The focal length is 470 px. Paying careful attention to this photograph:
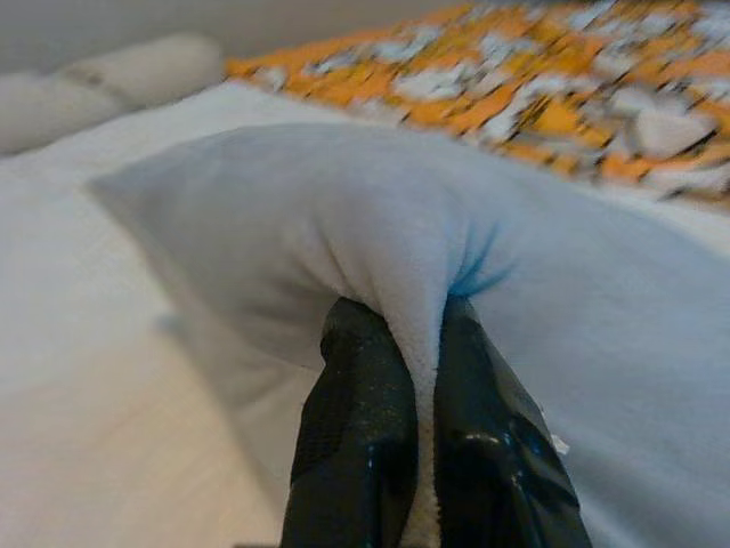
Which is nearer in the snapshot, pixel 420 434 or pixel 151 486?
pixel 420 434

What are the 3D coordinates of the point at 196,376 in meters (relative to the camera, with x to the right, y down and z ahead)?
(-0.125, 0.073, 0.337)

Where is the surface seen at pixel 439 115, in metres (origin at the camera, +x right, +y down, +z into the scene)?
(0.102, -0.232, 0.674)

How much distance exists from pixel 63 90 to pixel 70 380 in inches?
29.37

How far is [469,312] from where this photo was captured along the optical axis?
7.5 centimetres

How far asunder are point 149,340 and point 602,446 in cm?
36.1

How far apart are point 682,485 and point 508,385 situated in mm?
51

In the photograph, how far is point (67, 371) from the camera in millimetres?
356

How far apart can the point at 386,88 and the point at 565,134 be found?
0.361 metres

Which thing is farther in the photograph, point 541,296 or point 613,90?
point 613,90

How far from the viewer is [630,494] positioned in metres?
0.085

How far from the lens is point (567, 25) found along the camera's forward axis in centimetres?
99.3

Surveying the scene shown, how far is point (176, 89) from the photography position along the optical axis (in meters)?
0.932

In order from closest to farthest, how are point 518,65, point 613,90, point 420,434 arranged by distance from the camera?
point 420,434
point 613,90
point 518,65

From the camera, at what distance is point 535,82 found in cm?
71.9

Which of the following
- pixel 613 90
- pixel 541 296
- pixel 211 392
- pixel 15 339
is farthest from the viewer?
pixel 613 90

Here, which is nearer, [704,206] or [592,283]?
[592,283]

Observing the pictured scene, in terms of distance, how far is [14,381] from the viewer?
0.353m

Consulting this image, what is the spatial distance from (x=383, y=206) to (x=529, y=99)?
63.5 cm

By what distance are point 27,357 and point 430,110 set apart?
584mm

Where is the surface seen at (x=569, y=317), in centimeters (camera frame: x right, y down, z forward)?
(4.8, 1.0, 11.2)

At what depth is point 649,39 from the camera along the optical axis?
33.42 inches

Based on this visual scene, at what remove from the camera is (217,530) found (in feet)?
0.814
